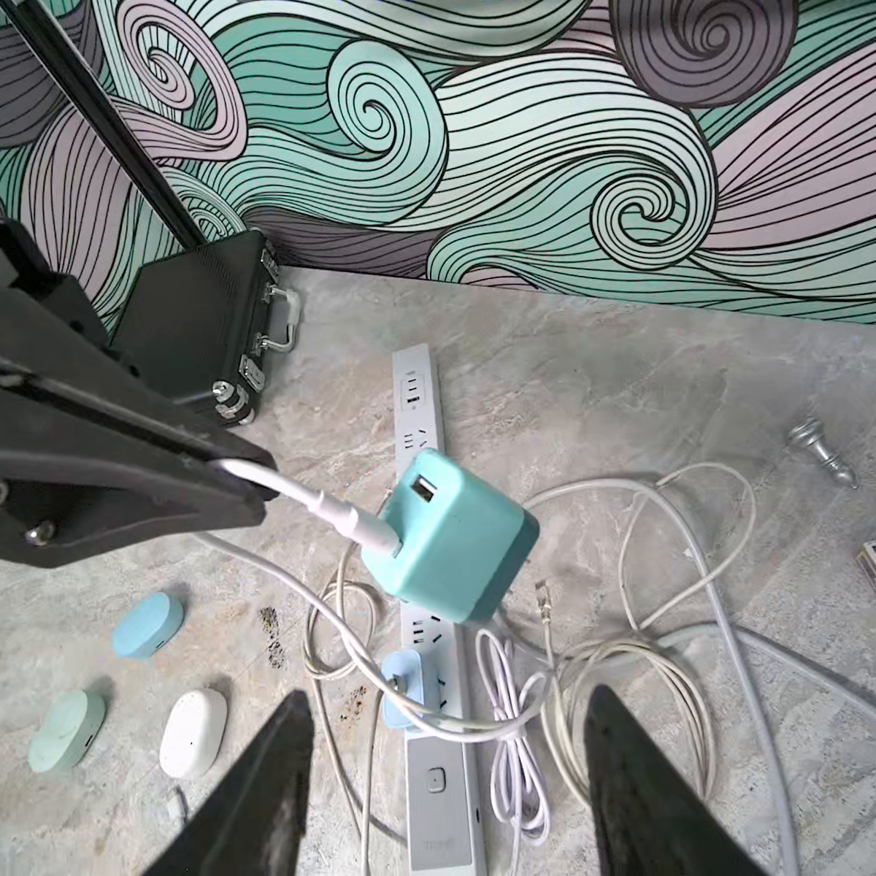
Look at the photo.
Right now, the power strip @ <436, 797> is 278 mm from the gripper tips.
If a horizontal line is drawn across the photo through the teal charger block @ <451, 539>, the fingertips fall below it.
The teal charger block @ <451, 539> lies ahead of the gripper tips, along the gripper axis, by 53 mm.
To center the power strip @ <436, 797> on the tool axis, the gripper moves 2 mm left and 249 mm down.
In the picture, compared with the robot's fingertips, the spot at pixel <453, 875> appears lower.
